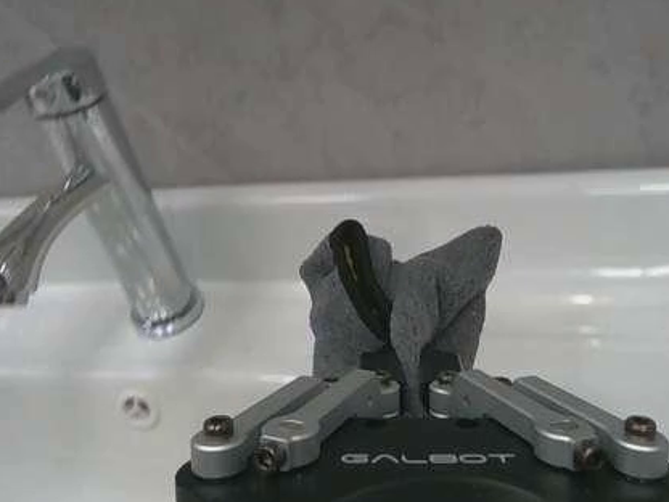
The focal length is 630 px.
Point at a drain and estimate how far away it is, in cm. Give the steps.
Pixel: (137, 407)
Edge pixels: (124, 391), (152, 427)
Apparent size = √((152 − 124)² + (427 − 391)²) = 46 px
Actual size ≈ 2.9 cm
Depth = focal length × actual size / apparent size = 630 × 2.9 / 46 = 39.7 cm
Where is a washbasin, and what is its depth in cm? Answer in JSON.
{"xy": [666, 295], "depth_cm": 36.8}
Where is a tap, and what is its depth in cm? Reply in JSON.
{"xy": [63, 89], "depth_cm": 32.4}
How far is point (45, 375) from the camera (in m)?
0.411
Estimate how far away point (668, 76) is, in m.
0.357
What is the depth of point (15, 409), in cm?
41.8
